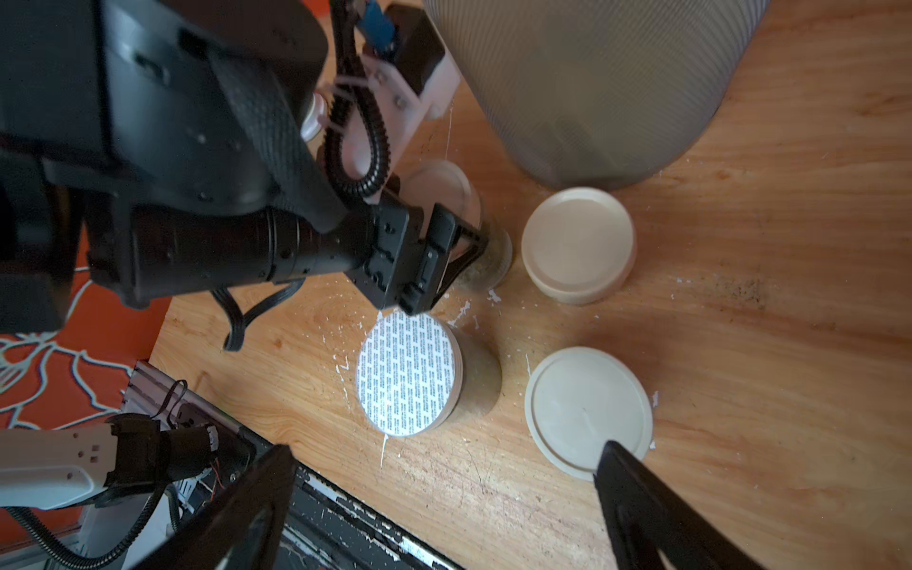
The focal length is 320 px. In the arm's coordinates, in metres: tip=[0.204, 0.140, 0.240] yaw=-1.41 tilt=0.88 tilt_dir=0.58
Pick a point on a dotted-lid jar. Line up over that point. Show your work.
Dotted-lid jar: pixel (409, 376)
Spot straight below the gripper: (545, 421)
Offset right in the image ≈ -0.084 m
Offset up in the image ≈ 0.028 m
Image right, in the arm's axes = (cos(yaw), sin(yaw)) = (cos(-1.41), sin(-1.41)) = (0.160, -0.987)
Image up, in the arm's axes = (-sin(yaw), cos(yaw)) = (0.987, 0.160)
Move = offset right * image right + offset up * image up = -0.084 * (0.160, -0.987) + 0.028 * (0.987, 0.160) = (0.014, 0.087) m
Goal = tip + move = (0.204, 0.140) + (0.014, 0.087) = (0.218, 0.227) m
Distance to move = sqrt(0.014^2 + 0.087^2) = 0.088 m
Lined up before the move (within 0.02 m)? 0.088 >= 0.02, so no
